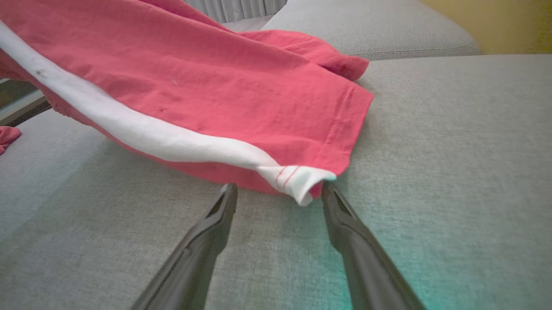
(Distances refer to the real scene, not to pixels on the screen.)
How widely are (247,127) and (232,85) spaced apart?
0.039 metres

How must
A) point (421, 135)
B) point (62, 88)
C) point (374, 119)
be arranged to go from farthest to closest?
point (374, 119), point (421, 135), point (62, 88)

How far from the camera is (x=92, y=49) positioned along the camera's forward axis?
0.144 metres

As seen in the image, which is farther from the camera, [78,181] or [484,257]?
[78,181]

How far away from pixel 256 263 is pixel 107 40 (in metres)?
0.186

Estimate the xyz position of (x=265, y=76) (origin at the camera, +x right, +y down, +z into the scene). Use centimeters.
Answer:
(-0.8, -7.4, 16.2)

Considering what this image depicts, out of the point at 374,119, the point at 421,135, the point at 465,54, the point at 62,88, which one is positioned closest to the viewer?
the point at 62,88

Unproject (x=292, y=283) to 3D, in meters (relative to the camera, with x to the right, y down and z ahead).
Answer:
(0.007, 0.051, 0.096)

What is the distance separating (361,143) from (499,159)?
80mm

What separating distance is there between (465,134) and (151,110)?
8.08 inches

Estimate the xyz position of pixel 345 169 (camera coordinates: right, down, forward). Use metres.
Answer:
(0.041, -0.002, 0.124)

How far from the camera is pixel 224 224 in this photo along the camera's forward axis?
86 mm

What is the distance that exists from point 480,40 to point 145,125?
0.645 metres

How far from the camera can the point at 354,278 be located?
0.068 metres

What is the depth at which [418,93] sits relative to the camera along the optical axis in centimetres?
18.7

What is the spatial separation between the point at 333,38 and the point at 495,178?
1.478 feet

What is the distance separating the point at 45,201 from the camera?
16.8cm

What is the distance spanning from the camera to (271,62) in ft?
0.550

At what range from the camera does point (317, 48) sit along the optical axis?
0.201 meters

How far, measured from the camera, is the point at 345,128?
0.458 feet

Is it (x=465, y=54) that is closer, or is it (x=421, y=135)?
(x=421, y=135)

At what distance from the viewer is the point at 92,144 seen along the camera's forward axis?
221 mm

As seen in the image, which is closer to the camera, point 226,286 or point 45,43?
point 226,286
